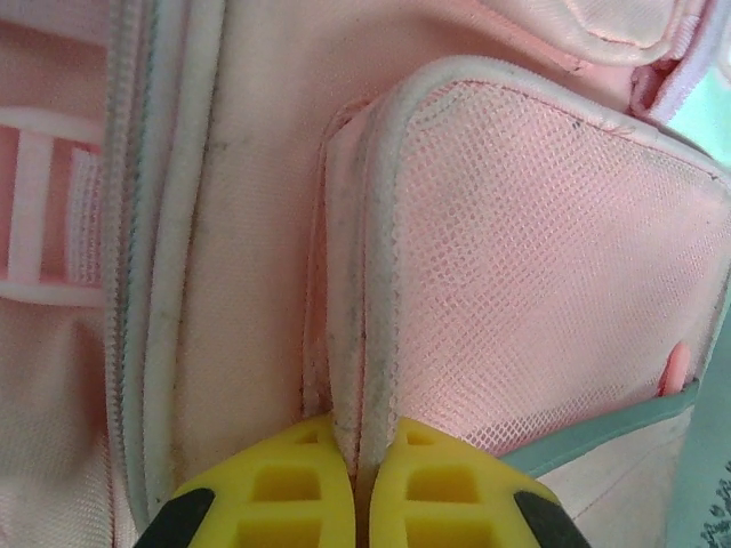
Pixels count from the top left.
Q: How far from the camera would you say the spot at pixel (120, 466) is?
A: Close to 8.9 centimetres.
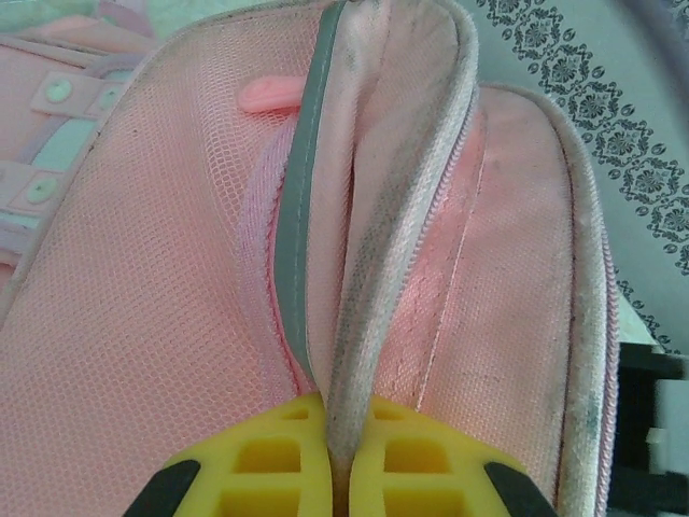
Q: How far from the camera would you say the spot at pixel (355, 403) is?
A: Close to 7.2 centimetres.
